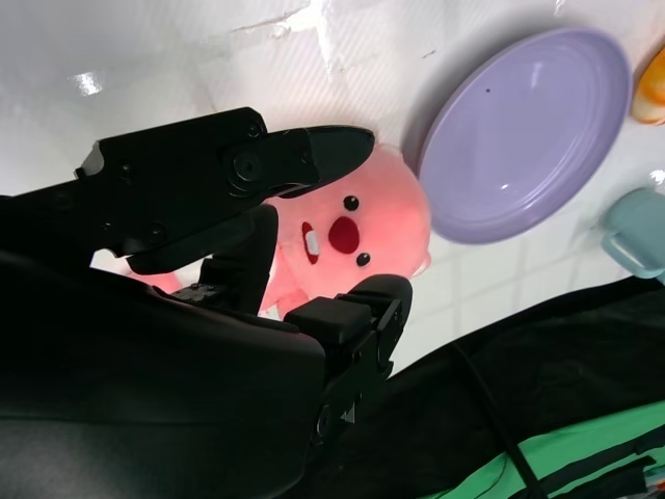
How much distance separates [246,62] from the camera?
262mm

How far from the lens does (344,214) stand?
27.1 cm

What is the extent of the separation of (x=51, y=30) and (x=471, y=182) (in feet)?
1.054

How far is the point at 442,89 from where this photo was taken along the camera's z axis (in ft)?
1.035

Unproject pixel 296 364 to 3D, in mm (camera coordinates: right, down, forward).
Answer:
(-7, 22, 79)

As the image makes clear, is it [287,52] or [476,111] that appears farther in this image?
[476,111]

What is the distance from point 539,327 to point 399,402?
0.336 m

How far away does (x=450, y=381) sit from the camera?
88.6 cm

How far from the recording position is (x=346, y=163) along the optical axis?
4.07 inches

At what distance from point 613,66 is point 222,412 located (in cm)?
38.8

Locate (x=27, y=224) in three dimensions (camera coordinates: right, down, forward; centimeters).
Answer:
(-4.8, -0.4, 6.3)

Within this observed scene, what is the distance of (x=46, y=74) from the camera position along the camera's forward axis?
23.3cm

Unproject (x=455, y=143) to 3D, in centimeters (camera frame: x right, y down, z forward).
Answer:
(9.9, -8.9, 33.5)

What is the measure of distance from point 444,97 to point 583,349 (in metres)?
0.727

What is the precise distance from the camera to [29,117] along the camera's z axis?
0.244 metres

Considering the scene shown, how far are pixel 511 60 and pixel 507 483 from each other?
2.490 feet

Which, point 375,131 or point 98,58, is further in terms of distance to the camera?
point 375,131

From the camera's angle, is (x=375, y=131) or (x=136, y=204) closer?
(x=136, y=204)

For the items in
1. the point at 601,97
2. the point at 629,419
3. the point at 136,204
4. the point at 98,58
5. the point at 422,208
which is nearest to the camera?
the point at 136,204

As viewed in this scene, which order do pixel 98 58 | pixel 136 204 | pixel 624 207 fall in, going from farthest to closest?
1. pixel 624 207
2. pixel 98 58
3. pixel 136 204

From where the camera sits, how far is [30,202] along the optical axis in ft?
0.207

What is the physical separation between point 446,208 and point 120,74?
273mm

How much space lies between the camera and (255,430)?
0.072 m
